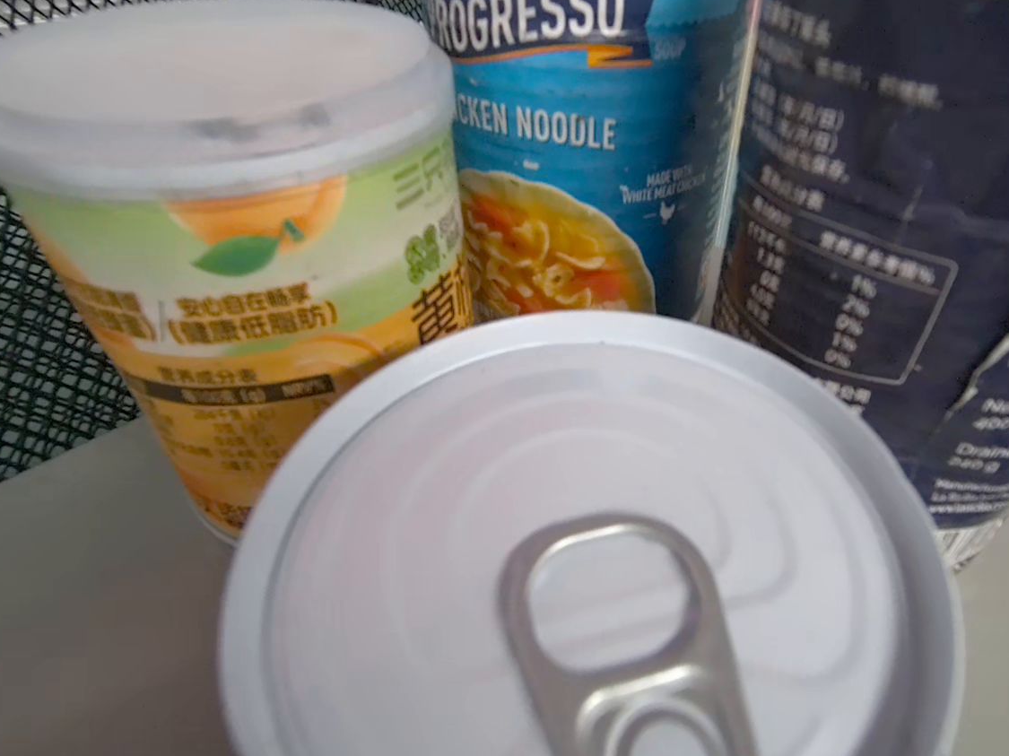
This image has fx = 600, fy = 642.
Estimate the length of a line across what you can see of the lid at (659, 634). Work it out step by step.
True size: about 7.0 cm
Edges: (222, 634), (958, 634)
Size in pixels = 958 - 222 = 736 px
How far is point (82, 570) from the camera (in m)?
0.129
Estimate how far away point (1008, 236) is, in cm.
7.8
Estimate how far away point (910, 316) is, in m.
0.090
